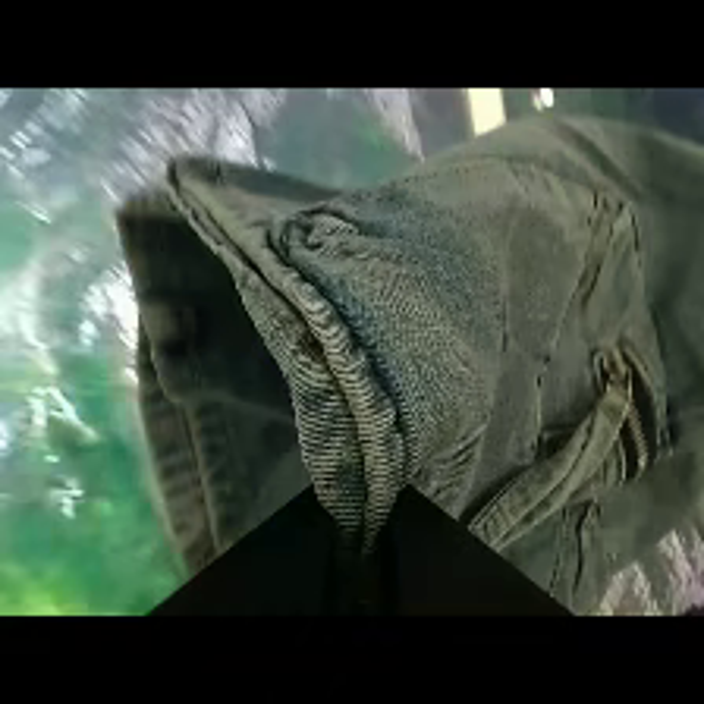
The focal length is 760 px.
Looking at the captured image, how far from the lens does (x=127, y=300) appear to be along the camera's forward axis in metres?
0.30

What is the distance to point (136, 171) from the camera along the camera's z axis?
1.007 ft

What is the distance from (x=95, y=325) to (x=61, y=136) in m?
0.08

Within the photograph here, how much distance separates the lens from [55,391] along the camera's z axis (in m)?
0.28

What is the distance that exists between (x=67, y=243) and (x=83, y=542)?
11.3cm

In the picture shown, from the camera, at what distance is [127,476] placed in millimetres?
284

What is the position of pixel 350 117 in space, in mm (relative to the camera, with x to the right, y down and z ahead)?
(11, -119, 365)

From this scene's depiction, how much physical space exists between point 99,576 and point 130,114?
18.4 centimetres

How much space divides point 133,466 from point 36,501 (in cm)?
3.6

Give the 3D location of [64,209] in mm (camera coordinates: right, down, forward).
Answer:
(-102, -60, 291)

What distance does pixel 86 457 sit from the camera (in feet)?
0.92

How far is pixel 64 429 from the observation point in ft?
0.91

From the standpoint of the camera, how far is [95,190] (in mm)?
298

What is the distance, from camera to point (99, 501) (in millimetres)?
278

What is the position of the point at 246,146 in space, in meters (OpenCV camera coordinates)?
(-0.036, -0.097, 0.334)

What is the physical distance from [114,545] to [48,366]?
0.07 meters

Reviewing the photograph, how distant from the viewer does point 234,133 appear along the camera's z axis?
1.088ft

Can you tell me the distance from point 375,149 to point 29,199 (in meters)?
0.16
